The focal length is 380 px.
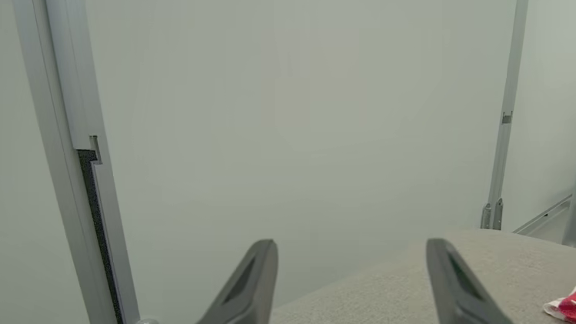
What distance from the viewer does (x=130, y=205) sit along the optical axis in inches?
21.38

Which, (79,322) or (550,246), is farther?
(79,322)

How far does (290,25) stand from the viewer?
629 mm

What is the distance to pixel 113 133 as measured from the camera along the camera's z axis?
20.53 inches

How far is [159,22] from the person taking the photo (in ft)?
1.749

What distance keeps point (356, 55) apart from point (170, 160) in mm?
371

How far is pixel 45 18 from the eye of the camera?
1.586 feet

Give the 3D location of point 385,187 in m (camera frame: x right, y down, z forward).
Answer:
(0.211, 0.053, 0.804)

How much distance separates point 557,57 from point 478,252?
1009 millimetres

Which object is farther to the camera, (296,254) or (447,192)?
(447,192)

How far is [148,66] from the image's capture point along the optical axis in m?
0.532

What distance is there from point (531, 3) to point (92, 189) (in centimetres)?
110.9

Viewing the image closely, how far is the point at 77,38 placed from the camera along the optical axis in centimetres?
49.1

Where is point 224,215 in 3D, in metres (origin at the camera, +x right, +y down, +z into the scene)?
(-0.097, 0.085, 0.616)

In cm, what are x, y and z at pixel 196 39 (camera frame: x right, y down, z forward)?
(-11.7, -15.9, 55.9)

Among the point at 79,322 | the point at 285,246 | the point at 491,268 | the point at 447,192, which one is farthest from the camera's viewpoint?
the point at 447,192

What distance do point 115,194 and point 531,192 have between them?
126.0cm

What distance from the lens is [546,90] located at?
1.122 m

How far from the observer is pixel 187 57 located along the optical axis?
55.6 centimetres

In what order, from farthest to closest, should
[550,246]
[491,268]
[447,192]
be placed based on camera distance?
[447,192]
[550,246]
[491,268]

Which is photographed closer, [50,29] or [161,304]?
[50,29]

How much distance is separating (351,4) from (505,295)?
0.544 m

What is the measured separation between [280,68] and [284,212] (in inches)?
9.24
